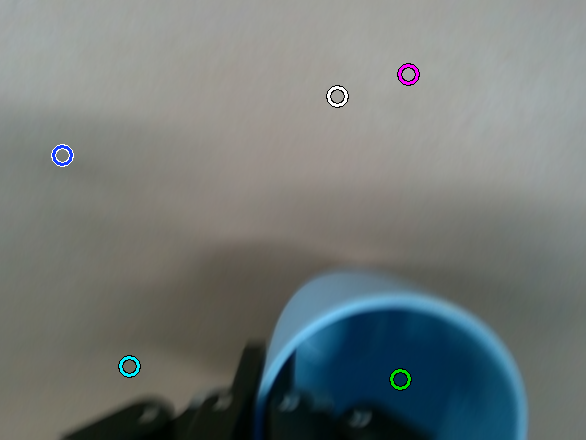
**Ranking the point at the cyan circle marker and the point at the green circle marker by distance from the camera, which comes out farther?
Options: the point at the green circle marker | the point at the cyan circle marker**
the point at the cyan circle marker

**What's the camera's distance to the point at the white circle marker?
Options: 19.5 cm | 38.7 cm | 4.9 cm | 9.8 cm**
19.5 cm

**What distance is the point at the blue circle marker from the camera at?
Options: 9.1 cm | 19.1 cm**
19.1 cm

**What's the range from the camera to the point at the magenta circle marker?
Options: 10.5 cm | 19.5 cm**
19.5 cm

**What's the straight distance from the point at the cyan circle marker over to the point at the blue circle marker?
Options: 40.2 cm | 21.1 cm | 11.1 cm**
11.1 cm

